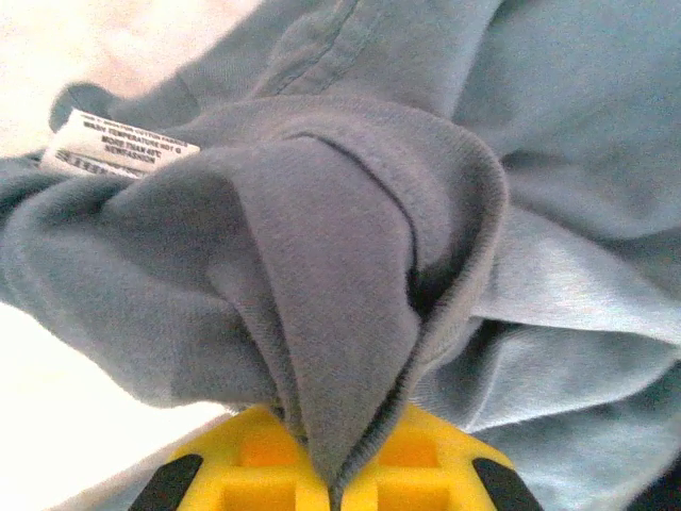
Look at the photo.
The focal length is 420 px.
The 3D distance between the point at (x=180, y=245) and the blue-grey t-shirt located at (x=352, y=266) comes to 40 mm.
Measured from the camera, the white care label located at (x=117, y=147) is 109 mm away.
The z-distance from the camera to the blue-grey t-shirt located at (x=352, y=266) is 70 mm.
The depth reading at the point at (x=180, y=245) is 88 mm.
